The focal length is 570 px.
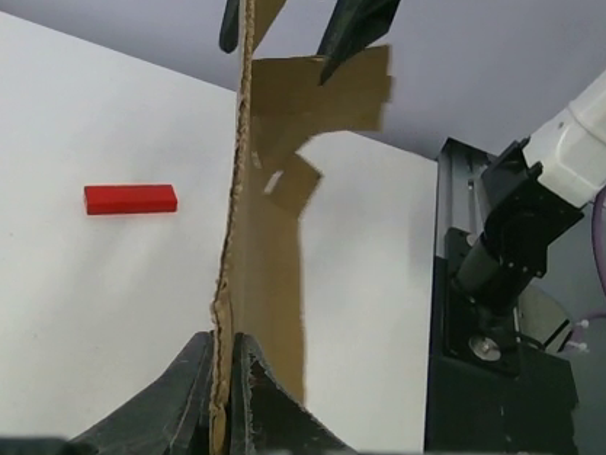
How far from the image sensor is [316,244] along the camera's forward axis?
58.0 centimetres

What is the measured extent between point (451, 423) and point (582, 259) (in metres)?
0.35

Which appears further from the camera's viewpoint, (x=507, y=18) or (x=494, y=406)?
(x=507, y=18)

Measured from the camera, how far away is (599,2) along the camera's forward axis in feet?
2.28

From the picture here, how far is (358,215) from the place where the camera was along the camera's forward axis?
64.0 centimetres

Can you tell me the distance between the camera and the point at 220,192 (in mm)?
604

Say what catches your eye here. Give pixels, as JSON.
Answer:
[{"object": "sheet", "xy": [249, 202]}]

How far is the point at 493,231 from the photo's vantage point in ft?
1.70

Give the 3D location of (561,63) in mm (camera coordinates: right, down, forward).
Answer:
(310, -197, 737)

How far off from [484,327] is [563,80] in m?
0.37

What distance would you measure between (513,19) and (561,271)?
0.30m

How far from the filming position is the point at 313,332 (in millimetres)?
486

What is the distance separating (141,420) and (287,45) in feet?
2.47

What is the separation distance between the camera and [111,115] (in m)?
0.66

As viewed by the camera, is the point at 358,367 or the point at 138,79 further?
the point at 138,79

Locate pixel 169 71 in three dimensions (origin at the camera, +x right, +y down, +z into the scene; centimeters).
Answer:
(-18.4, -21.1, 78.3)

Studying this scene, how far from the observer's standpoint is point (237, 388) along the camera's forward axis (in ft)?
0.32

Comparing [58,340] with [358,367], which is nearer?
[58,340]
